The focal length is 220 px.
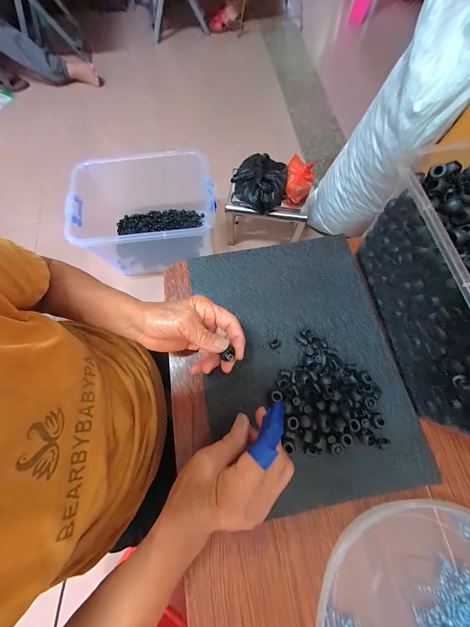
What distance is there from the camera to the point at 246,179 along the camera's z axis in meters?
0.744

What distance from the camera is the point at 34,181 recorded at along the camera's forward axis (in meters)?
1.533

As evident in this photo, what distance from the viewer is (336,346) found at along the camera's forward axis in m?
0.292

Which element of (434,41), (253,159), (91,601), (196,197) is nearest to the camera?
(91,601)

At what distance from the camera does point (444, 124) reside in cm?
43.7

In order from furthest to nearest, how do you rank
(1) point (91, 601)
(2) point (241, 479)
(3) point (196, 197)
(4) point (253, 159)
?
1. (3) point (196, 197)
2. (4) point (253, 159)
3. (1) point (91, 601)
4. (2) point (241, 479)

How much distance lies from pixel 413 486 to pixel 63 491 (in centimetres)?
36.2

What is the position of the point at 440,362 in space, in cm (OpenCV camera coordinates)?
(20.9, 4.9, 22.4)

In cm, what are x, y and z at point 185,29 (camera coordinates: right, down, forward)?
(-36.0, -205.8, 159.6)

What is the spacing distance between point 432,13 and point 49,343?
823mm

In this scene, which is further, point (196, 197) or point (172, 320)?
point (196, 197)

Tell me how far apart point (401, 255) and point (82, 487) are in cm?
41.9

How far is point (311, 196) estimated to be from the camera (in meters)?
0.950

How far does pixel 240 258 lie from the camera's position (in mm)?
330

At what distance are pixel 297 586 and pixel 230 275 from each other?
0.369m

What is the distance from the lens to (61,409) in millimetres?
216

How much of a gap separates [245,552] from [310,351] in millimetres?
231

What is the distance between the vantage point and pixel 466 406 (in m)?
0.205

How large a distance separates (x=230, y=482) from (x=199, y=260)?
273 millimetres

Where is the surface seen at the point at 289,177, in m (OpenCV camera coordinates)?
(0.190, -0.480, 0.776)

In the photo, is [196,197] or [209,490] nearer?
[209,490]

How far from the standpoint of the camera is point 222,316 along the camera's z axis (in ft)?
0.829

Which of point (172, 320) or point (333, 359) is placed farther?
point (333, 359)
